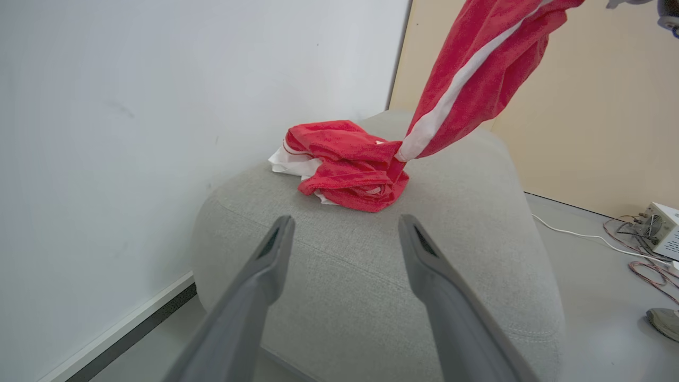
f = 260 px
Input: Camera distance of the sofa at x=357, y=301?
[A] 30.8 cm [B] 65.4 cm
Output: A
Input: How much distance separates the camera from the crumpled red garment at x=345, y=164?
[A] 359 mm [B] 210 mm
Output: A
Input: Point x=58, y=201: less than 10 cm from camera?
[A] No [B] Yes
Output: A
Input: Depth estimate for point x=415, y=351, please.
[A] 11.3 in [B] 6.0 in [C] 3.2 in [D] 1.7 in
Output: A
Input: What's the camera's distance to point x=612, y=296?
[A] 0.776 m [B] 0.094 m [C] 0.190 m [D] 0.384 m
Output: A
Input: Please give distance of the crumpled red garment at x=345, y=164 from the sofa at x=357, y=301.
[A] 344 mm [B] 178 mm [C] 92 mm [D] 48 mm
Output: B
